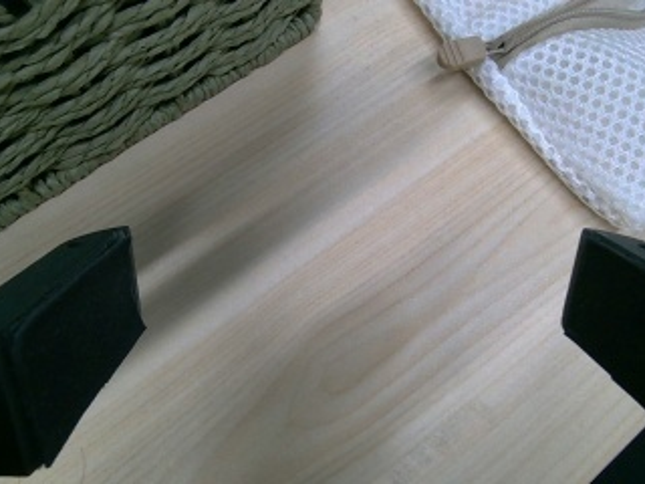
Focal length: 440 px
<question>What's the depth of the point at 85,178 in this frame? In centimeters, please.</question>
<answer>14.1</answer>
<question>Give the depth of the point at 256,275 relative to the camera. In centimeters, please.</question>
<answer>14.0</answer>
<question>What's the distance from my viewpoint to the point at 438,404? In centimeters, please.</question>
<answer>13.7</answer>
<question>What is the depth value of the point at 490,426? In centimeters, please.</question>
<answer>13.7</answer>
